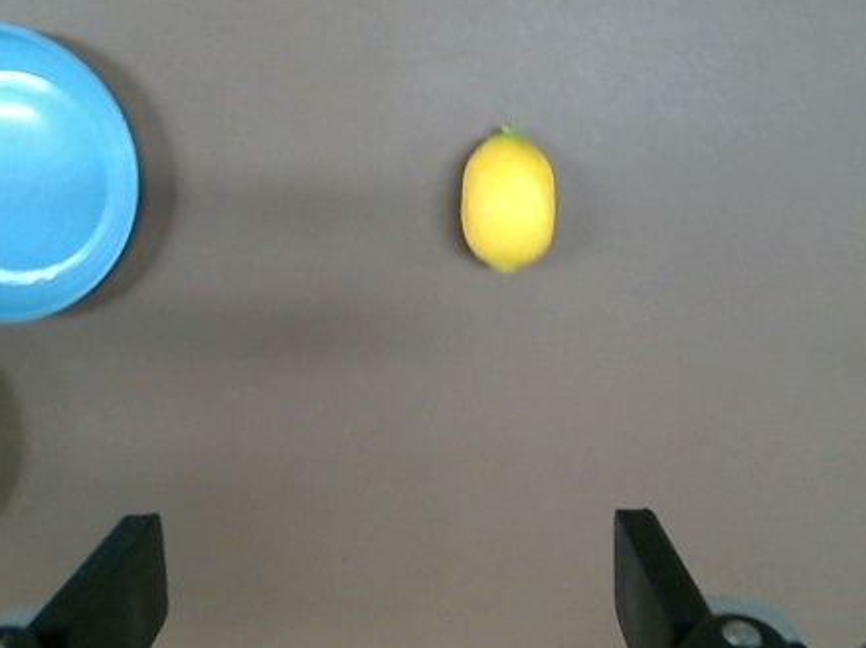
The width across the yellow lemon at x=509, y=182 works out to 6 cm.
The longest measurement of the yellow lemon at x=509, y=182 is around 9 cm.
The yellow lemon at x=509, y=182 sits 47 cm from the camera.
